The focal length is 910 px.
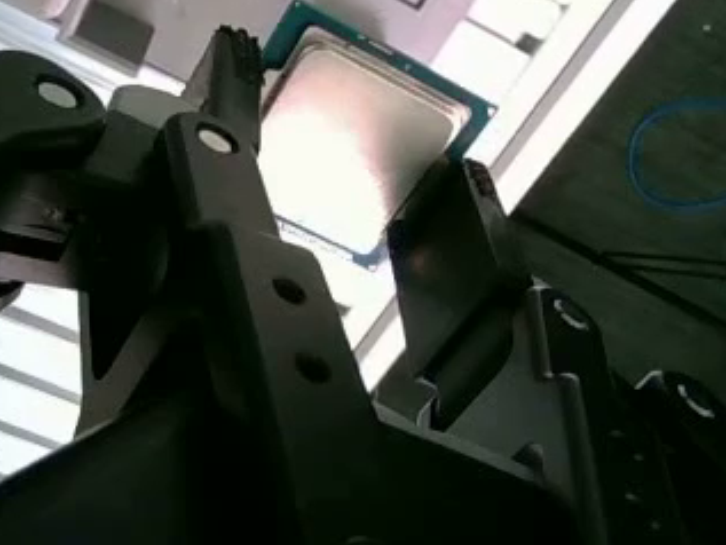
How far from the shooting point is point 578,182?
4.672 ft

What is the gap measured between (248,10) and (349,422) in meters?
0.30

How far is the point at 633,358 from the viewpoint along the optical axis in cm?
162.9

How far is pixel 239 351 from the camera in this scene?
0.08 meters

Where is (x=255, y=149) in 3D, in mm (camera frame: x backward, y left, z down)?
(-115, 14, -16)

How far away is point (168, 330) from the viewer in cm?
9.3

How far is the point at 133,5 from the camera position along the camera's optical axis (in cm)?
34.9

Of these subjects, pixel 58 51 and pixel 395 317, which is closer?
pixel 58 51

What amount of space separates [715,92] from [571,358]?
135.2cm

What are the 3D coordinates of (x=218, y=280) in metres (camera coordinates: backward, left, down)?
(-0.086, 0.014, 0.001)

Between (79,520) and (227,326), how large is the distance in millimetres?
23

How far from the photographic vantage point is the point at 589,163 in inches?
55.34

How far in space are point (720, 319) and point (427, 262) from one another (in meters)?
1.41

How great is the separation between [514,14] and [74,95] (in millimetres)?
296

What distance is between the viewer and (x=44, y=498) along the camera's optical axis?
0.215 ft

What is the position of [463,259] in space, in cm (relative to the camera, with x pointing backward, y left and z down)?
(-13.7, -1.5, -0.2)

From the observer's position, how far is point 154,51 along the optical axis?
1.192ft

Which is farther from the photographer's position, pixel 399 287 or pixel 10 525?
pixel 399 287

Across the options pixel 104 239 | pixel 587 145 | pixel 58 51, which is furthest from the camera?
pixel 587 145

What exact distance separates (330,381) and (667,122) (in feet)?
4.55

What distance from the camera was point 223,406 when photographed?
79 mm

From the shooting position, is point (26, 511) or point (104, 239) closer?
point (26, 511)

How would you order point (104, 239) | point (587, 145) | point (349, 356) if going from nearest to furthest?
point (349, 356)
point (104, 239)
point (587, 145)
